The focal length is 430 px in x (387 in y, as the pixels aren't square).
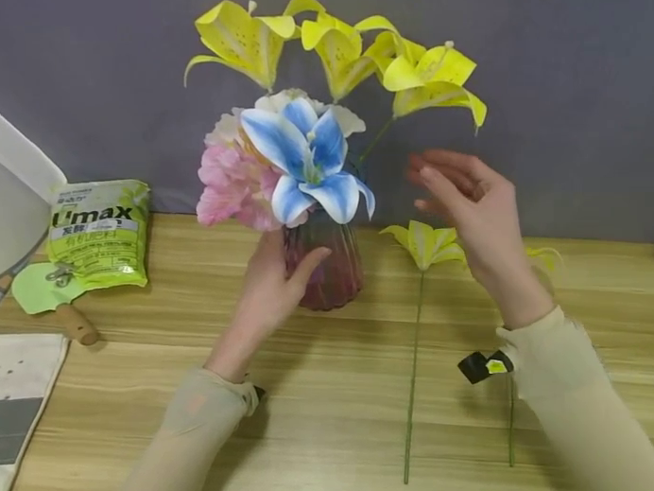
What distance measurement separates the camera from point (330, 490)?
16.26 inches

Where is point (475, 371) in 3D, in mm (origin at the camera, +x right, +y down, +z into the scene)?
(142, 134, 389)

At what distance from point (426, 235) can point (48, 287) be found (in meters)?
0.505

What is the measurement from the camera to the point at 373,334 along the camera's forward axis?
530 mm

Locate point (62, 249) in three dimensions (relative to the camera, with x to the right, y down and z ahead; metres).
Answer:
(-0.357, 0.008, 0.611)

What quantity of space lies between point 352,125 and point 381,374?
1.013 feet

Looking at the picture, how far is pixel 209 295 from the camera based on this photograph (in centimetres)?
59.0

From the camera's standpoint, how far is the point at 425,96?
342 millimetres

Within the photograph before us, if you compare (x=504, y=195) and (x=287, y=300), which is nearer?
(x=504, y=195)

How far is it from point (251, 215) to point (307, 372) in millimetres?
234

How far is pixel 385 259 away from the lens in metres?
0.608

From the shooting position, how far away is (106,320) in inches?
22.20

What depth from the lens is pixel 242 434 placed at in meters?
0.459

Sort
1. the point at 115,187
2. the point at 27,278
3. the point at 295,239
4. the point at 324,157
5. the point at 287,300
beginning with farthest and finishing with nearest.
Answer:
the point at 115,187, the point at 27,278, the point at 295,239, the point at 287,300, the point at 324,157

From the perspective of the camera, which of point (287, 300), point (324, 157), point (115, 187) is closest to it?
point (324, 157)

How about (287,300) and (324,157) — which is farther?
(287,300)

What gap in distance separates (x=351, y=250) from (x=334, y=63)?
0.759 feet

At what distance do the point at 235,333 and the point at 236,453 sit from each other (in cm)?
15.7

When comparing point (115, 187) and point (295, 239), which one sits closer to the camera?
point (295, 239)

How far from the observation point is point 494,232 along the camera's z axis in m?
0.356

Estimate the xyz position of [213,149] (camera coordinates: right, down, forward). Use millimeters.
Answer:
(-93, -87, 371)

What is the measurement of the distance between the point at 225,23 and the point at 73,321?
16.61 inches

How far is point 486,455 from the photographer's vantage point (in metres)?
0.427
